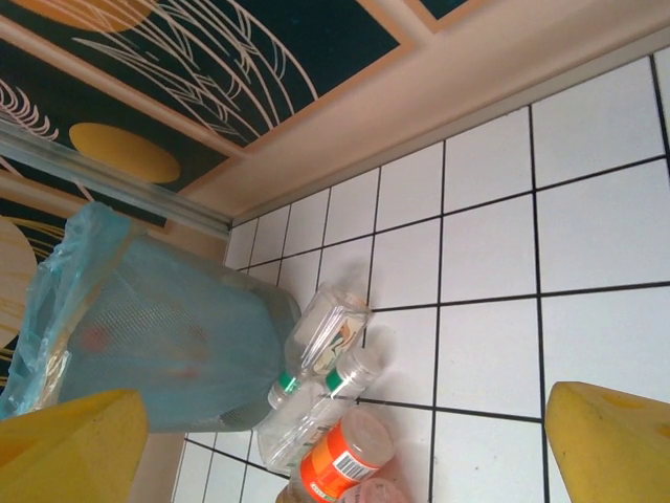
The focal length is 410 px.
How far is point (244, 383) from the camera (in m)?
0.49
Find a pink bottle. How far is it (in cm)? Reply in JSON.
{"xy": [378, 486], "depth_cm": 36.0}
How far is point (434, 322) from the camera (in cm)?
41.9
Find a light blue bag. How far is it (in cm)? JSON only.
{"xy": [127, 311], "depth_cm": 39.9}
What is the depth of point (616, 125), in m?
0.34
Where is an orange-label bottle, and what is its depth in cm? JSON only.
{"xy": [331, 468], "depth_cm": 37.9}
